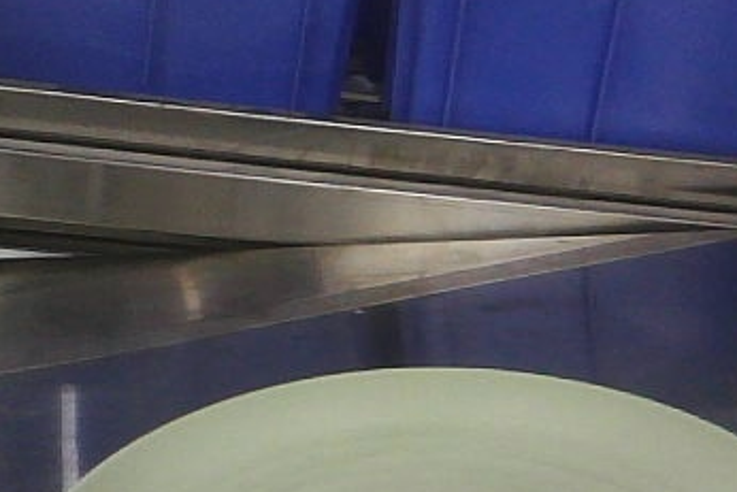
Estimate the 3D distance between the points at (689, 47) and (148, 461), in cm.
50.2
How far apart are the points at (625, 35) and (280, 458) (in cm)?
44.3
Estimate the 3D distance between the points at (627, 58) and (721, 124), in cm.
8.1
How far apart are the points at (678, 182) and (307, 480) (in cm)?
42.1
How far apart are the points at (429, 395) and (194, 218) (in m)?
0.29
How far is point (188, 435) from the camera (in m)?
0.35
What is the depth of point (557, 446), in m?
0.36
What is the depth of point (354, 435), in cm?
37.7
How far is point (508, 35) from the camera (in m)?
0.67
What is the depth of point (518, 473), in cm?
36.3
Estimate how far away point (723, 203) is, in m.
0.69
